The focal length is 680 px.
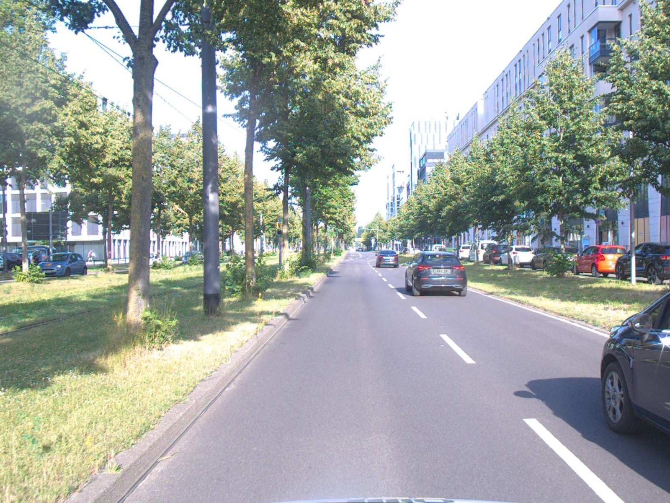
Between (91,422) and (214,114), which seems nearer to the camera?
(91,422)

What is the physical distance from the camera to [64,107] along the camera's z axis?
1160 inches

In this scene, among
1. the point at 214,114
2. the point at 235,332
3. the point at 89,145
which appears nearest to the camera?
the point at 235,332

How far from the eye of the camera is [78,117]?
29.6m

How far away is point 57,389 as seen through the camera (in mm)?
6996

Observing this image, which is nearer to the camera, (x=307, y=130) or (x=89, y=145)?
(x=307, y=130)

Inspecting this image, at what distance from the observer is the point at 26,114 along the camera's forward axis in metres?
28.7

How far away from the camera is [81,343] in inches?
427

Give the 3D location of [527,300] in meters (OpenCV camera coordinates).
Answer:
(5.32, 1.28, 18.46)

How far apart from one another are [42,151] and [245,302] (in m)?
16.1

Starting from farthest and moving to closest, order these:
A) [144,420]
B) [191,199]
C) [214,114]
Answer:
[191,199], [214,114], [144,420]

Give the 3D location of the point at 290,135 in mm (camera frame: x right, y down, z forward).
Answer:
(-1747, -4334, 26629)

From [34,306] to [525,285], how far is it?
16634mm

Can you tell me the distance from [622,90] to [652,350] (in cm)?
1607

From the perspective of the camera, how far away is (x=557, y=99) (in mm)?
28477

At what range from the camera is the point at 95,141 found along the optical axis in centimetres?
2986

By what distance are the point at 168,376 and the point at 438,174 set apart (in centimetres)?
5246

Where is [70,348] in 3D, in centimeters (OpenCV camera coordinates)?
(-387, 136, 1010)

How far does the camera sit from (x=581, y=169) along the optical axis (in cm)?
2936

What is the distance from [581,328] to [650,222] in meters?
41.2

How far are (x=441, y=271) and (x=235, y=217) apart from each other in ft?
192

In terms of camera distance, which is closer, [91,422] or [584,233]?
[91,422]

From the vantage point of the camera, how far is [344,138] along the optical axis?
87.1 ft
